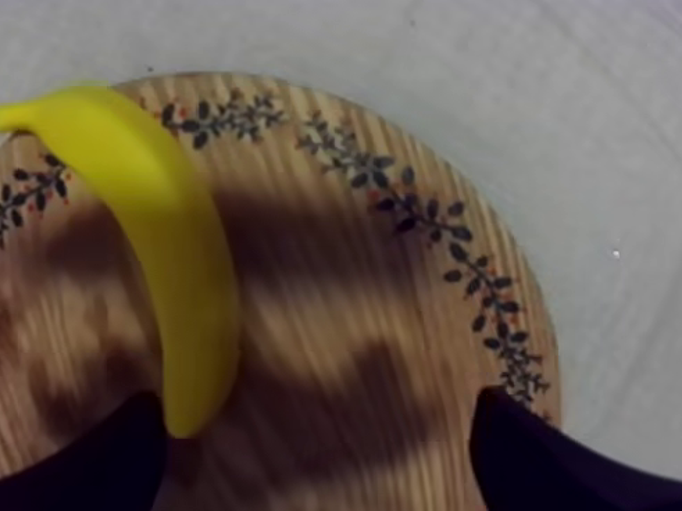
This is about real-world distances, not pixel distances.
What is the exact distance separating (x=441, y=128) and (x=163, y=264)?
12.8cm

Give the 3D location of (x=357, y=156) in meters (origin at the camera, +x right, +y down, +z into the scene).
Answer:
(0.007, -0.039, 0.209)

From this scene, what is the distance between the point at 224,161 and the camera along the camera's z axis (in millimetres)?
207

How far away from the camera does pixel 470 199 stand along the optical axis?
21.2 centimetres

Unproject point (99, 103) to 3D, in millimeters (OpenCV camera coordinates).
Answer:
(-87, -56, 176)

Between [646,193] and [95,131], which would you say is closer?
[95,131]

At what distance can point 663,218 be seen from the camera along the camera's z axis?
0.236m

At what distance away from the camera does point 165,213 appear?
0.179m

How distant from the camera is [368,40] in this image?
0.219 m

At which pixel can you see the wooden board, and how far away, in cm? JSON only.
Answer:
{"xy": [397, 357], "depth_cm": 22.2}

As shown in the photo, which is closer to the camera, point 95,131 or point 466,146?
point 95,131

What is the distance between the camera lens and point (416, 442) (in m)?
0.226

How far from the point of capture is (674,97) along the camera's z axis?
0.759ft

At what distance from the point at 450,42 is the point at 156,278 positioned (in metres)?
0.158

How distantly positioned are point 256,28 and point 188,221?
9.4cm

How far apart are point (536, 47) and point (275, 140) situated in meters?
0.129

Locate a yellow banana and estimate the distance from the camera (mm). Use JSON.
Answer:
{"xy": [168, 260], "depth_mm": 183}

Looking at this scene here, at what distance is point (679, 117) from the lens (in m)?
0.233
